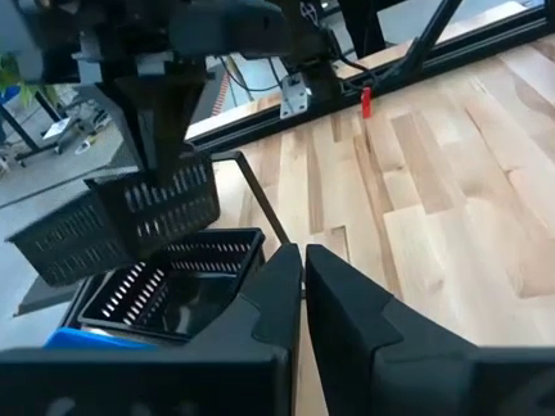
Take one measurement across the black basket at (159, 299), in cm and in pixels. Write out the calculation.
Physical size ≈ 15.3 cm
Opposite edges: (105, 328), (262, 251)
Size in the image = √((262 − 105)² + (328 − 251)²) = 175 px
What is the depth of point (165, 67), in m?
0.24
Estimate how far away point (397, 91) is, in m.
0.68
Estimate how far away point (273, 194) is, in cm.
59.8
